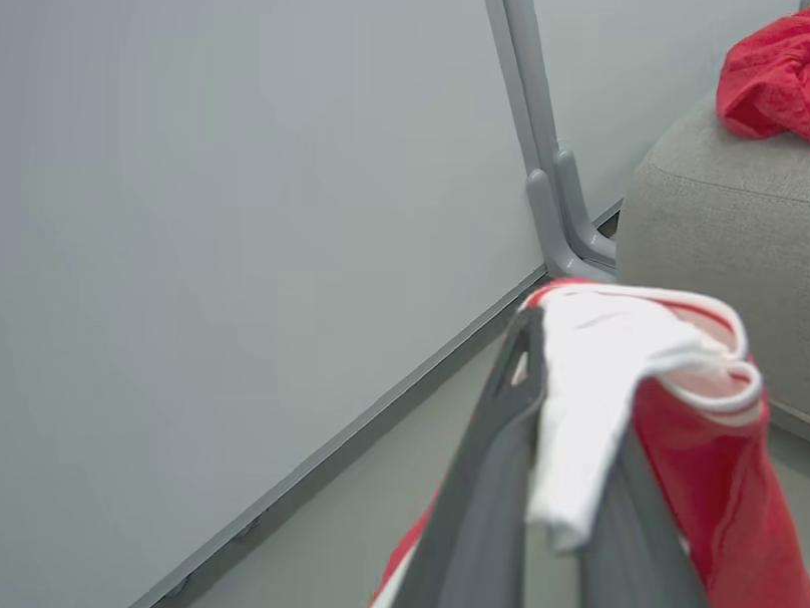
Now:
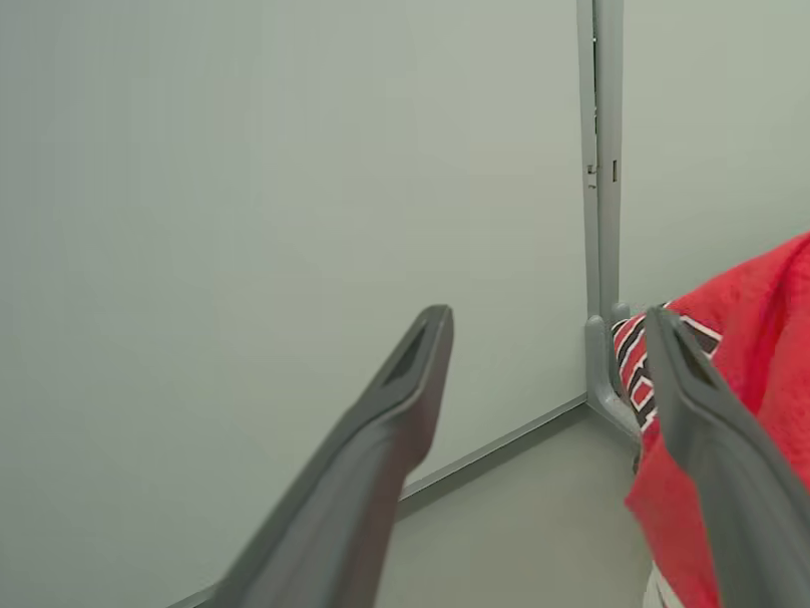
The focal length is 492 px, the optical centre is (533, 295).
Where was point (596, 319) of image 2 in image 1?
[538, 174]
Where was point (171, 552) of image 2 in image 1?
[95, 562]
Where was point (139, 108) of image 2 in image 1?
out of view
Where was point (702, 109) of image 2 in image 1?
out of view
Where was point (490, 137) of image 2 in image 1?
out of view
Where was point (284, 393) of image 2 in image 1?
[161, 345]
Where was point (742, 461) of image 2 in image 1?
moved
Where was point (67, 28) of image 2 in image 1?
out of view
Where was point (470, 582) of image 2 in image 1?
hidden
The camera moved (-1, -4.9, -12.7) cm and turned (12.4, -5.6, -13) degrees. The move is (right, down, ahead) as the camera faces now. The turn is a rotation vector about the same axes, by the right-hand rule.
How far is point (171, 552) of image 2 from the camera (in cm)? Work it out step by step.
Same point in image 1: (95, 562)
Lens distortion: too large to triangulate
Estimated depth ≈ 56.9 cm
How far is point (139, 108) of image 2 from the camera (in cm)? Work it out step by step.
Same point in image 1: out of view, so can't triangulate
Estimated depth ≈ 42.8 cm
